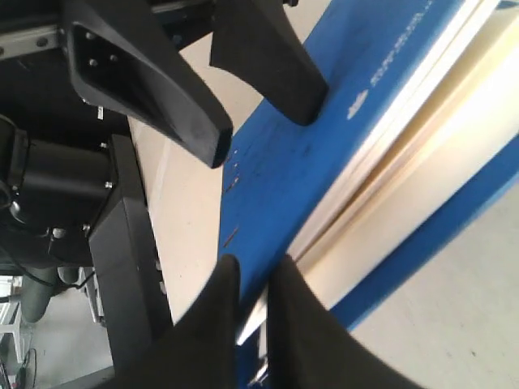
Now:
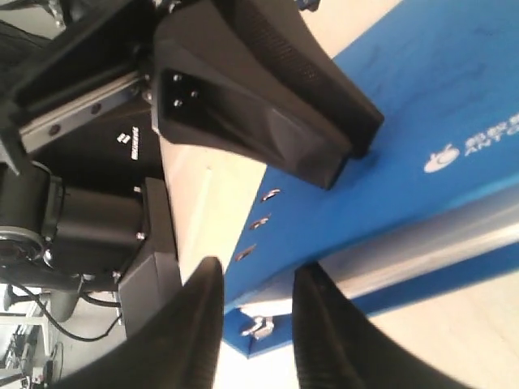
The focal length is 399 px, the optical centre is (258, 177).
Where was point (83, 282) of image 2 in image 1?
[53, 241]
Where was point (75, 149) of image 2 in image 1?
[39, 105]
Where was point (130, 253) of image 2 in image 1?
[99, 203]
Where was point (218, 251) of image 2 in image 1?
[185, 187]
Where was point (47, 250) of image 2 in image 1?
[14, 201]
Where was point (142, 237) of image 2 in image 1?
[110, 185]
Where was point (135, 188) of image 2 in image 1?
[101, 144]
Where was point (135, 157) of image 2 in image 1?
[100, 118]
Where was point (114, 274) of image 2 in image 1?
[84, 227]
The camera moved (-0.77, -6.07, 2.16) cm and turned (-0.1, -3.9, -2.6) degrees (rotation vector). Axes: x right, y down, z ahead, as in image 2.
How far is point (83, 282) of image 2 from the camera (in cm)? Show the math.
Match in image 1: (53, 241)
Lens distortion: small
Corrected for the turn = (53, 241) rotated by (0.1, 3.9, 2.6) degrees = (84, 230)
Disparity in y = 230 − 282 = -52 px
Pixels from centre = 230 − 177 = 53 px
Depth = (focal length × move down − pixels from centre × move ahead) ÷ disparity = (399 × (-6.07) − 53 × 2.16) ÷ (-52) = (-2421.93 − 114.48) ÷ (-52) = -2536.41 ÷ (-52) = 48.8 cm
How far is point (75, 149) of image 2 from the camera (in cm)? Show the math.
Match in image 1: (39, 105)
Lens distortion: small
Corrected for the turn = (39, 105) rotated by (0.1, 3.9, 2.6) degrees = (76, 98)
Disparity in y = 98 − 149 = -51 px
Pixels from centre = 98 − 177 = -79 px
Depth = (focal length × move down − pixels from centre × move ahead) ÷ disparity = (399 × (-6.07) − (-79) × 2.16) ÷ (-51) = (-2421.93 − (-170.64)) ÷ (-51) = -2251.29 ÷ (-51) = 44.1 cm
